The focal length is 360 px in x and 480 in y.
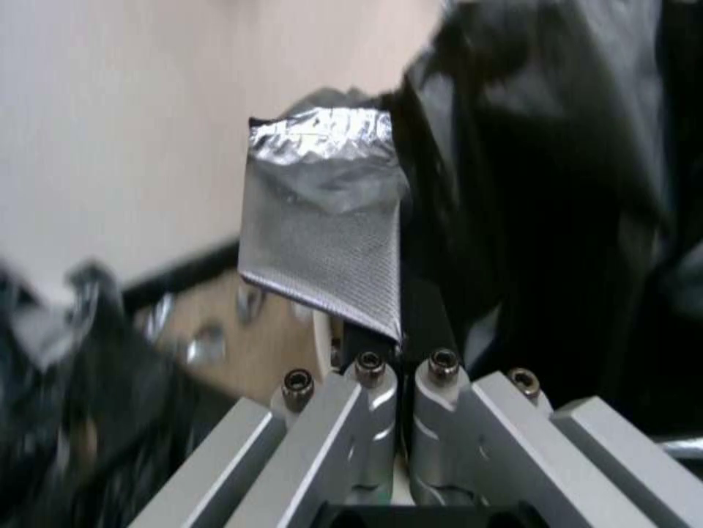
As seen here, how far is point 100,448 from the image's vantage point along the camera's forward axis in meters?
0.434

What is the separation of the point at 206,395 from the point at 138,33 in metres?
0.332

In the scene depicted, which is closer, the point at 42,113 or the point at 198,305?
the point at 42,113

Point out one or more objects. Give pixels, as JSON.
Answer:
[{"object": "bag", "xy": [542, 191]}]

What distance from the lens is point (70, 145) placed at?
0.433 metres

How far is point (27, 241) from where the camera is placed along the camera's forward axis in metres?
0.496

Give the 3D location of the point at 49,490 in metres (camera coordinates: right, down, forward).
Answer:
(-0.343, 0.189, 0.400)

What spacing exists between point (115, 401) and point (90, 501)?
10.2 centimetres

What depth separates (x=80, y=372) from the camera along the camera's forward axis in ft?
1.608

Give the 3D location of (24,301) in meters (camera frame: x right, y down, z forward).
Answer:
(-0.488, 0.037, 0.525)

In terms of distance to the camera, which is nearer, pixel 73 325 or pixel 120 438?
pixel 120 438

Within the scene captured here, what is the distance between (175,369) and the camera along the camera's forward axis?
0.500m

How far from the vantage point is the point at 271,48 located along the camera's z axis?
0.421m

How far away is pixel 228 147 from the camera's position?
0.484 meters

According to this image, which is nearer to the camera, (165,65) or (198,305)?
(165,65)

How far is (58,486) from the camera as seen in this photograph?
402 mm

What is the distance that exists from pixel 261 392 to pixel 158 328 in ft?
0.694

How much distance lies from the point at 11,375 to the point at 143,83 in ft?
1.089
